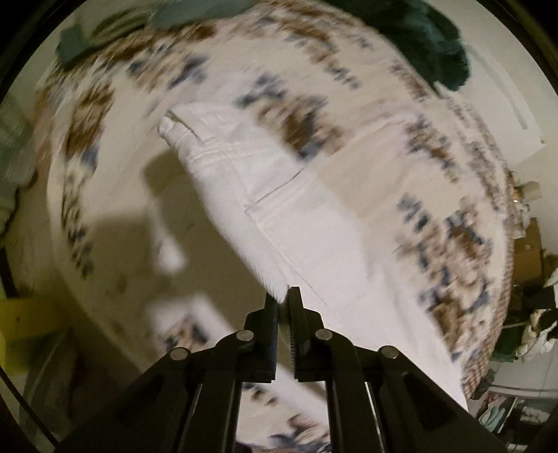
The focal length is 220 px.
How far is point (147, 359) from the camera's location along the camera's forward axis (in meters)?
0.236

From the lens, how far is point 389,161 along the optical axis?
35.5 centimetres

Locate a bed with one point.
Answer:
(366, 167)
